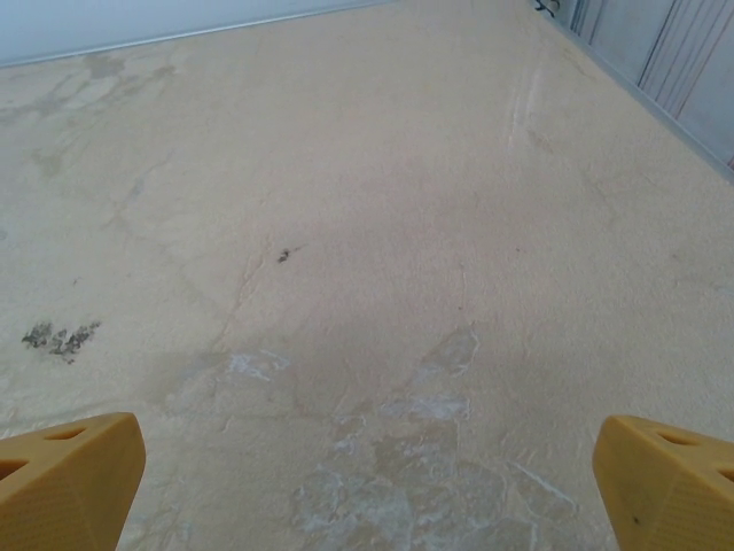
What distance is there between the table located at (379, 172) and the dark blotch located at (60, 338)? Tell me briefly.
Somewhere around 17 centimeters.
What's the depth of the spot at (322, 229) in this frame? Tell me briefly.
22 centimeters from the camera.
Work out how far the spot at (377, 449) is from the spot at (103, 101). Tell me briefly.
About 29 centimeters apart.
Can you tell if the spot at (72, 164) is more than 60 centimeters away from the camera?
No
